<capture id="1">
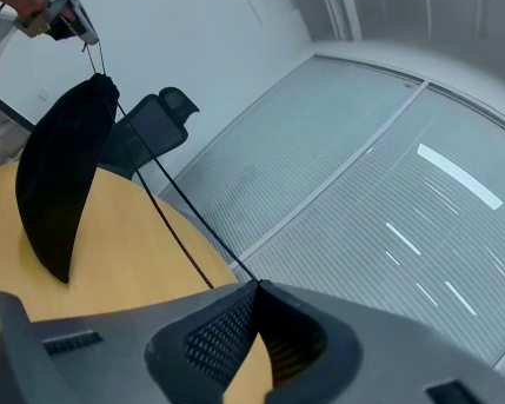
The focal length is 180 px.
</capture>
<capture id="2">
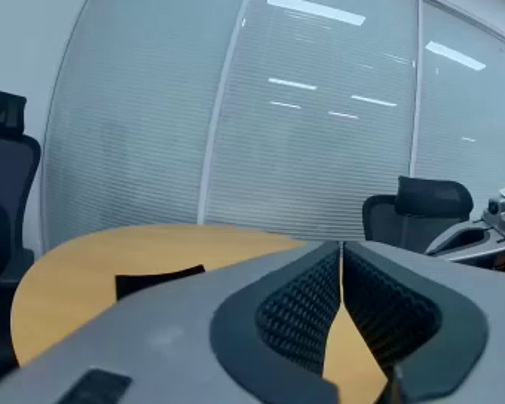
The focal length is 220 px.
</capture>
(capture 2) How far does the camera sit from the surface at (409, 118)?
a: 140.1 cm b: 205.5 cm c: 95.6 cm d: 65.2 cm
c

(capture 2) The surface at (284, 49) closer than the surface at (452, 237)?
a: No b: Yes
a

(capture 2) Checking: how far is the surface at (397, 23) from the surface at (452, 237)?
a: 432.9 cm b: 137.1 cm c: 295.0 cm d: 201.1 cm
b

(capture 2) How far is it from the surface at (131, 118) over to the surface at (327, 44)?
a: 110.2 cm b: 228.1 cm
a

